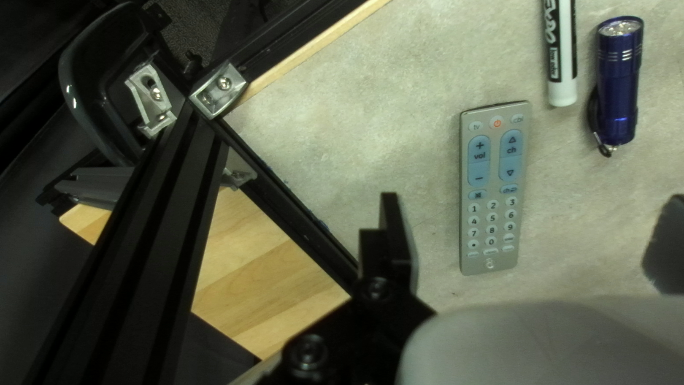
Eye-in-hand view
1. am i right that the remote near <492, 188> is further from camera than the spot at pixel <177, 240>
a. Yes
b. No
a
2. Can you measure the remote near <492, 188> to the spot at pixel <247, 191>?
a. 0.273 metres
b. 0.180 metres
b
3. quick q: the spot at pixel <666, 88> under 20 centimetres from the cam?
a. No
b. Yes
a
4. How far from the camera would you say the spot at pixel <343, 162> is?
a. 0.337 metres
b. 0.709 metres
a
